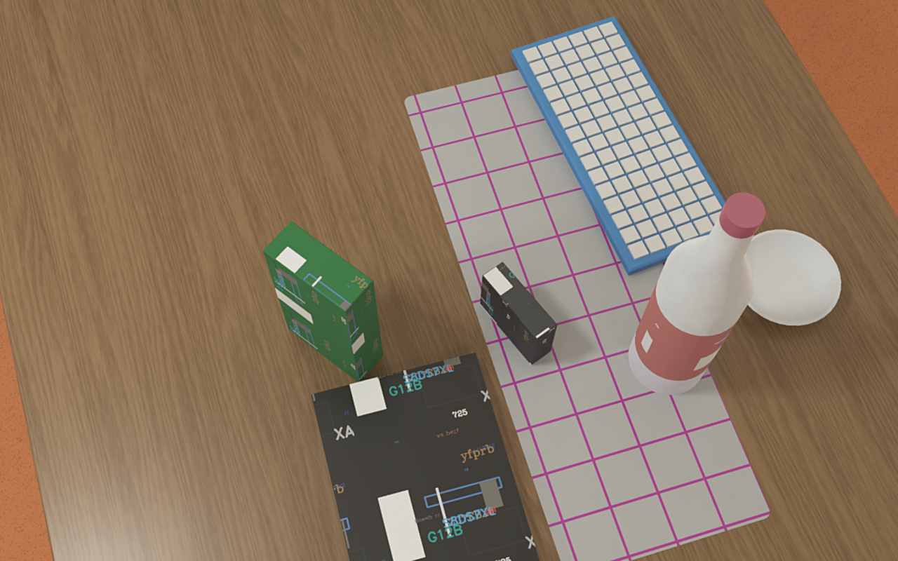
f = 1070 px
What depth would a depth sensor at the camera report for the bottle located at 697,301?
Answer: 865 millimetres
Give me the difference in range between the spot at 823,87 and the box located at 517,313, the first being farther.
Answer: 1030 millimetres
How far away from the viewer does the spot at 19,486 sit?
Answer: 1688 millimetres
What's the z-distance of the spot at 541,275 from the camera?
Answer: 1096 millimetres
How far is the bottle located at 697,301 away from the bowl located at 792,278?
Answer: 274 millimetres
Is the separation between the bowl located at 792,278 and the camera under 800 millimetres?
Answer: No
